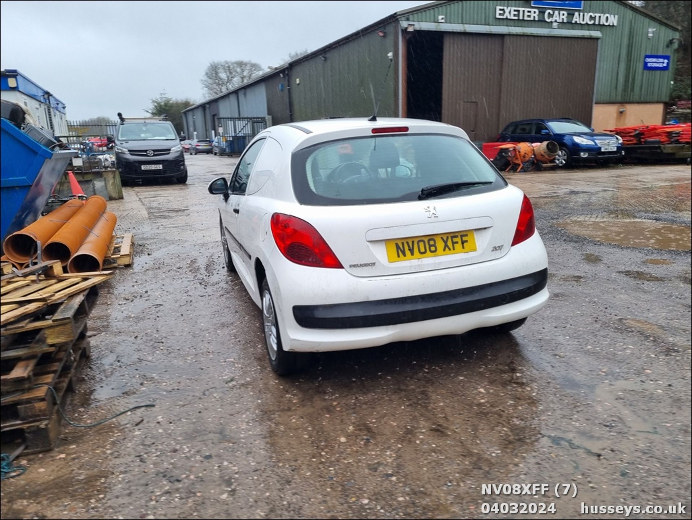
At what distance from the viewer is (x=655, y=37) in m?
22.8

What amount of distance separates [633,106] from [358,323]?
2444 centimetres

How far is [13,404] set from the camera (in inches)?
110

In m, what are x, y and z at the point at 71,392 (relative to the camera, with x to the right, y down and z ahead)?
(-1.70, 0.82, 3.41)

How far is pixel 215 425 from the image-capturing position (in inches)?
120

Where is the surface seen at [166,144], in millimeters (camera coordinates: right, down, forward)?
(-5391, -3472, 16516)

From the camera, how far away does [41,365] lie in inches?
123

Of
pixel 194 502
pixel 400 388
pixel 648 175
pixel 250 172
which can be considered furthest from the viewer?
pixel 648 175

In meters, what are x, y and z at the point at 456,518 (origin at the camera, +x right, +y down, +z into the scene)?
(0.47, 1.08, 2.31)

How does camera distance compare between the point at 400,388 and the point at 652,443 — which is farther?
the point at 400,388

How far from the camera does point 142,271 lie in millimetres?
6480

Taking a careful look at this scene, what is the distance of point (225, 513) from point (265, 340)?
6.12 feet

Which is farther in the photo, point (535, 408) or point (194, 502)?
point (535, 408)

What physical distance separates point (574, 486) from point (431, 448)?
2.22 feet

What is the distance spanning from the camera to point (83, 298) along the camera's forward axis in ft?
12.1

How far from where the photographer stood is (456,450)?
2.76 metres

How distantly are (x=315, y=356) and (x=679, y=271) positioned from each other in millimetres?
3948

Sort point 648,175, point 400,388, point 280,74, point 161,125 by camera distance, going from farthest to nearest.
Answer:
point 280,74, point 161,125, point 648,175, point 400,388

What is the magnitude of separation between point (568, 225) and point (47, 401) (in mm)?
7158

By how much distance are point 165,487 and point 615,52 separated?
24.7 meters

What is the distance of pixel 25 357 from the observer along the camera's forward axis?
297 cm

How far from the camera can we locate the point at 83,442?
2.92 m
